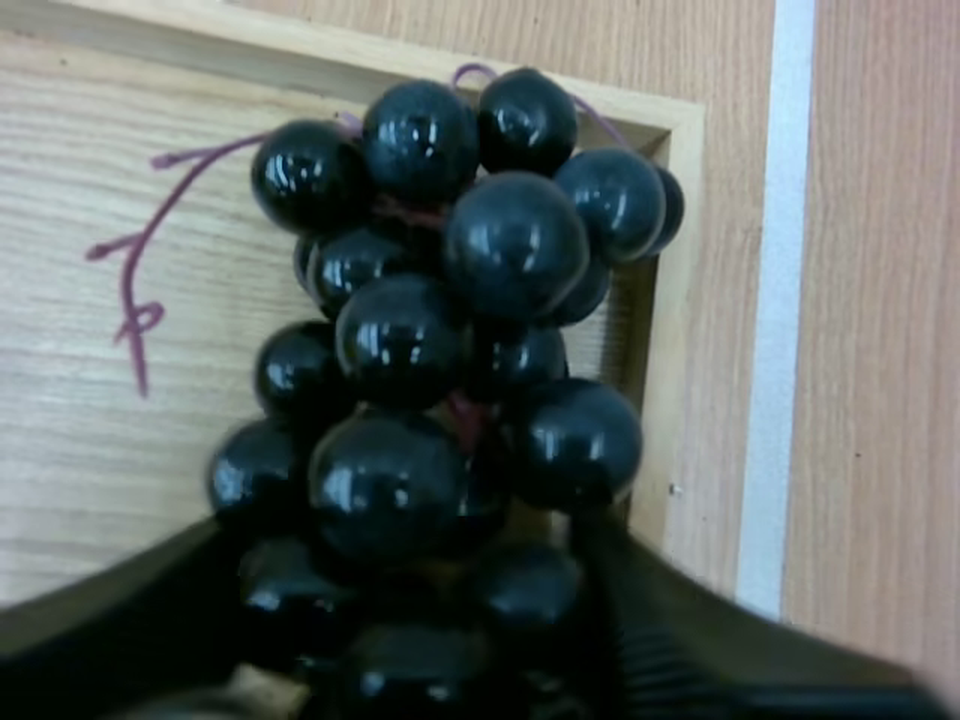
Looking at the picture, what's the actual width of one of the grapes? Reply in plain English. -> Something like 2.0 centimeters.
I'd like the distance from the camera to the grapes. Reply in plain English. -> Its depth is about 8.5 centimeters.
